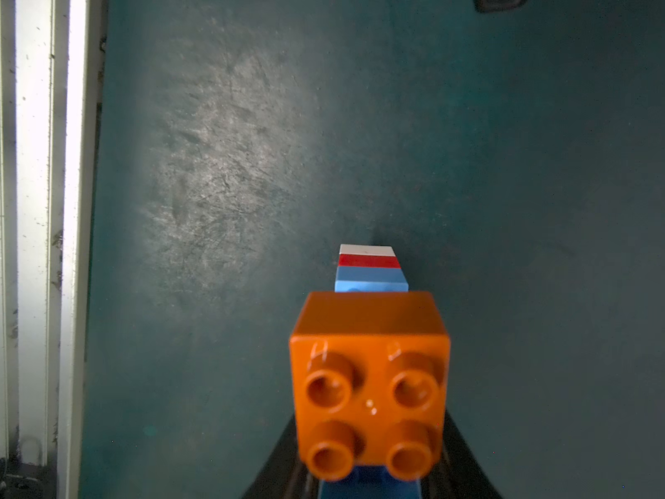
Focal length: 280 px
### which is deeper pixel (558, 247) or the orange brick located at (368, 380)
Pixel (558, 247)

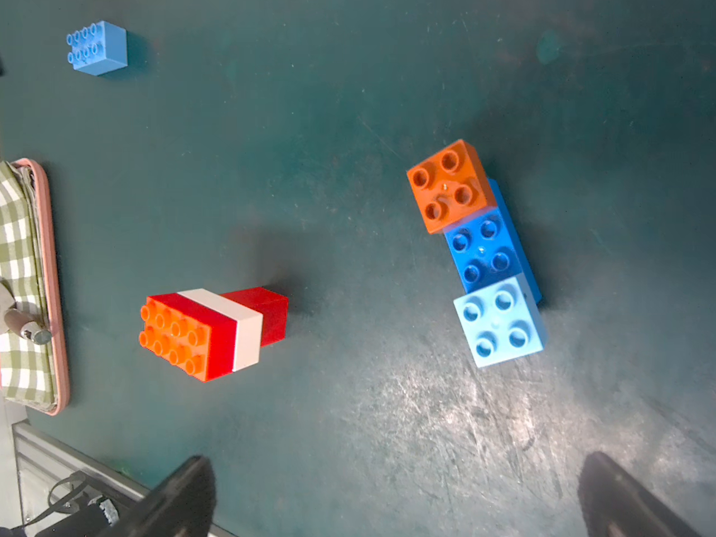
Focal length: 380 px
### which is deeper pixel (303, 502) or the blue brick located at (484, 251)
Pixel (303, 502)

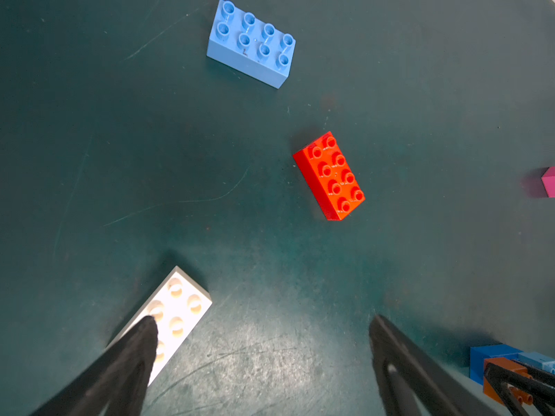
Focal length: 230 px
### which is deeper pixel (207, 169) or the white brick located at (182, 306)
Pixel (207, 169)

